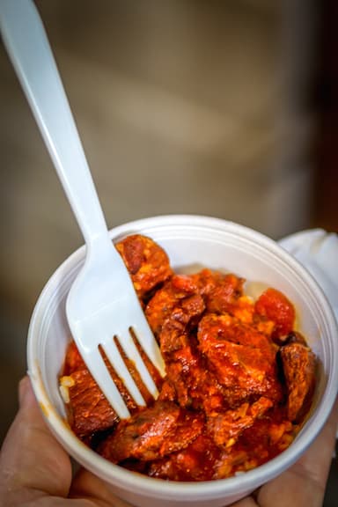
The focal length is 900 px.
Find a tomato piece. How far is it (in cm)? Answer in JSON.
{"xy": [276, 311], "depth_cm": 33.5}
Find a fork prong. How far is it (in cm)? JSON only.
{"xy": [106, 383], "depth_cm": 31.0}
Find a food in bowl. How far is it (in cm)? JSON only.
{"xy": [204, 377], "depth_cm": 31.4}
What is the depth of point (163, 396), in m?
0.312
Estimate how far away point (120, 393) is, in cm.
31.4
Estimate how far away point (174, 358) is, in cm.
31.6
